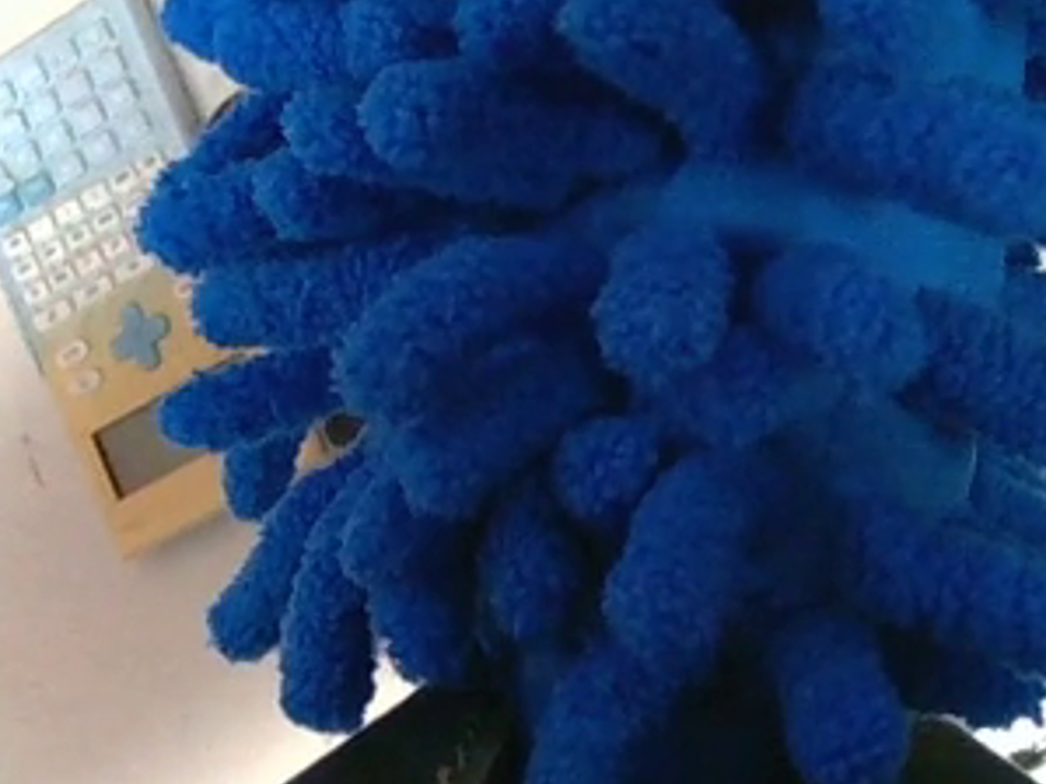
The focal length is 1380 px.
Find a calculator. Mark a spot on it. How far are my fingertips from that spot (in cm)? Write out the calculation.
Where the fingertips would meet: at (666, 612), depth: about 14.9 cm
Calculator: at (64, 131), depth: about 42.1 cm
Ahead = object depth - fingertip depth = 42.1 - 14.9 = 27.2 cm
Right of the fingertips: about -18.9 cm
Down from the fingertips: about -11.5 cm
Total distance = sqrt(ahead^2 + right^2 + down^2) = sqrt(27.2^2 + (-18.9)^2 + (-11.5)^2) = 35.1 cm
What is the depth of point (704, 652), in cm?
9.3
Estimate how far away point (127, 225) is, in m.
0.42
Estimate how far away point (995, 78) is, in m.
0.10
